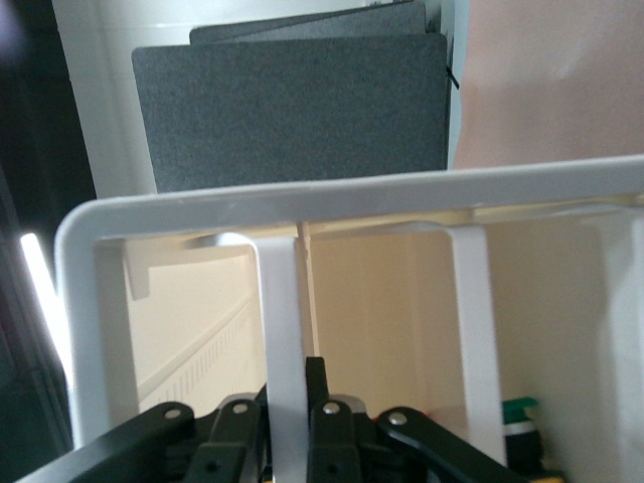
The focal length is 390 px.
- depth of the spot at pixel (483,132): 467 millimeters.
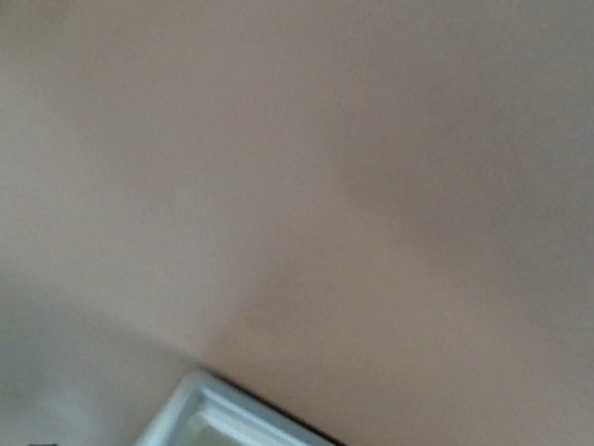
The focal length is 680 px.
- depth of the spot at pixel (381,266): 361 millimeters.
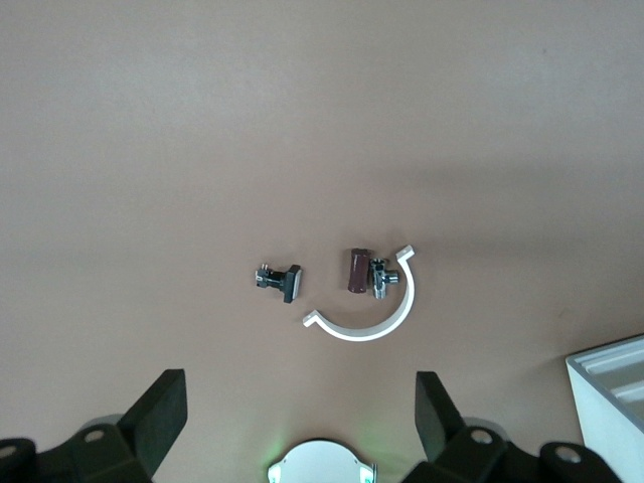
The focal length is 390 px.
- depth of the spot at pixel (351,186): 549 millimeters.
